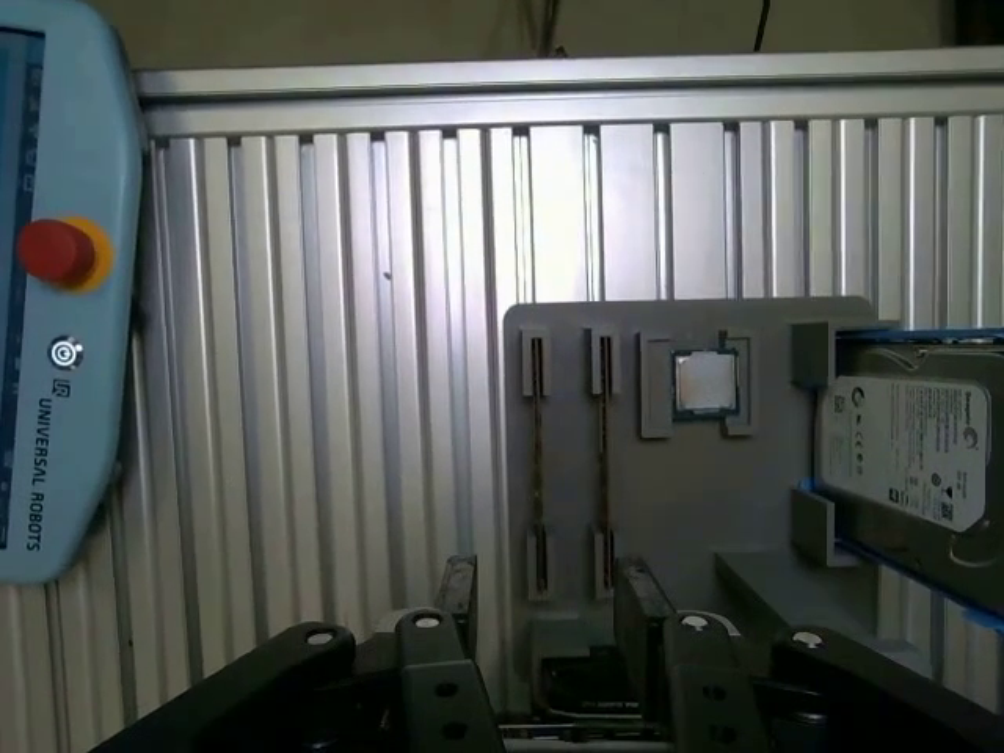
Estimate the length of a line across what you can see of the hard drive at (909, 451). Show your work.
Actual size ≈ 10.5 cm
Edge pixels: (909, 333), (909, 571)
Size in pixels = 571 - 333 = 238 px
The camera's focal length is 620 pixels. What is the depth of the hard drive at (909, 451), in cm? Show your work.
Depth = focal length * actual size / size in pixels = 620 * 10.5 / 238 = 27.4 cm
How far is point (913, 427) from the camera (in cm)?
26.4
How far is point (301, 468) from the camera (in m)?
0.351
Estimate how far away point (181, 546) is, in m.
0.352
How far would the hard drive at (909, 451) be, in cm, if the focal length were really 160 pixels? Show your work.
Depth = focal length * actual size / size in pixels = 160 * 10.5 / 238 = 7.1 cm
